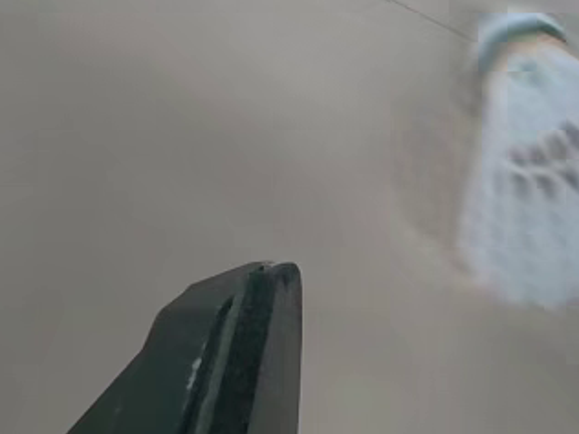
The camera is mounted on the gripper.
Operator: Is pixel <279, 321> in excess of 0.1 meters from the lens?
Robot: No
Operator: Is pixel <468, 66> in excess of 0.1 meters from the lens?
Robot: Yes
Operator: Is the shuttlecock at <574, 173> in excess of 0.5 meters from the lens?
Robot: No
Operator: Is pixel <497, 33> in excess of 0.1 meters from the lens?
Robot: Yes
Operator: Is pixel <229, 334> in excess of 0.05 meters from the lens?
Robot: Yes
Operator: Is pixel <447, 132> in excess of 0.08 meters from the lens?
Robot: Yes
